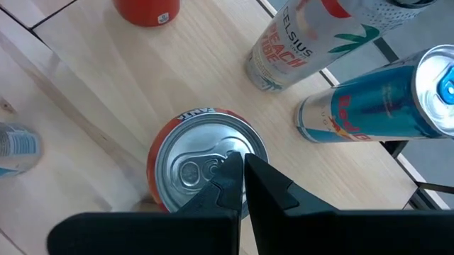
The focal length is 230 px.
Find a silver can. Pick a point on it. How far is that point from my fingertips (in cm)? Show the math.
Where the fingertips would meet: at (247, 164), depth ≈ 10.9 cm
Silver can: at (208, 133), depth ≈ 12.4 cm
Ahead = object depth - fingertip depth = 12.4 - 10.9 = 1.5 cm
Right of the fingertips ≈ -1.9 cm
Down from the fingertips ≈ -1.4 cm
Straight-line distance = √(ahead² + right² + down²) = √(1.5² + (-1.9)² + (-1.4)²) = 2.8 cm
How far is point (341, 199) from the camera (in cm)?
25.4
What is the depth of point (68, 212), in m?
0.240
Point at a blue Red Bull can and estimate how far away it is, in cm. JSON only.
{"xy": [391, 105], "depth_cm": 13.4}
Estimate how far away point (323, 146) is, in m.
0.255
